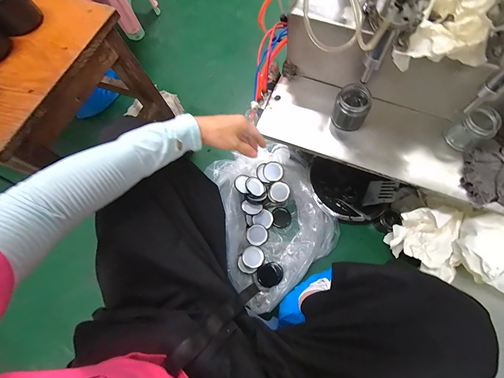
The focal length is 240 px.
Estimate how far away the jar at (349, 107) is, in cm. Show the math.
Endpoints: (351, 83), (351, 131)
Real size ≈ 9.6 cm
Size in pixels = 131 - 83 = 48 px
Distance = focal length * real size / size in pixels = 240 * 9.6 / 48 = 48.0 cm
